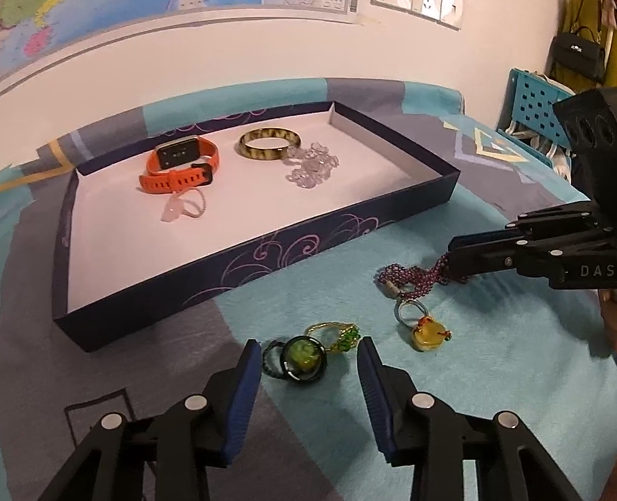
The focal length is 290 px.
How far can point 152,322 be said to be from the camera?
0.14 metres

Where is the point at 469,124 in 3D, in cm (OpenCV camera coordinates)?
(29.5, -23.8, 44.5)

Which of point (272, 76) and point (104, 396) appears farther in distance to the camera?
point (272, 76)

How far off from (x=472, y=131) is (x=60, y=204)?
21.68 inches

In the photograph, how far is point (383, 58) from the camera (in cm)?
41.3

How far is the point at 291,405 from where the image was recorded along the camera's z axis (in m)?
0.12

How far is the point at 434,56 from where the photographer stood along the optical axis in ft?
1.49

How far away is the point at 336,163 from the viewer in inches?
9.88

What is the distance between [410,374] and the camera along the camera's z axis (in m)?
0.13

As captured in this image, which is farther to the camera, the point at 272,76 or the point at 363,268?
the point at 272,76

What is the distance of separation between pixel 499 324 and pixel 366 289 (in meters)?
0.09

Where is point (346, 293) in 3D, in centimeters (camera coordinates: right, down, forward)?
(2.1, 2.4, 16.2)

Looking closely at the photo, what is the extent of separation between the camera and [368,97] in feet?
1.41

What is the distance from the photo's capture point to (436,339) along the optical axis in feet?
0.44

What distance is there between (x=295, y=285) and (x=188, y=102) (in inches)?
10.99

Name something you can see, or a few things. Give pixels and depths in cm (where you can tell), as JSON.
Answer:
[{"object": "green pendant", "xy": [302, 360], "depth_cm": 12.3}, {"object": "black handbag", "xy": [578, 57]}, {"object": "patterned cloth", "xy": [473, 370], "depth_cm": 12.9}]

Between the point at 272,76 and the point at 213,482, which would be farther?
the point at 272,76

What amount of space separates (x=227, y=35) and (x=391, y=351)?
0.38 m
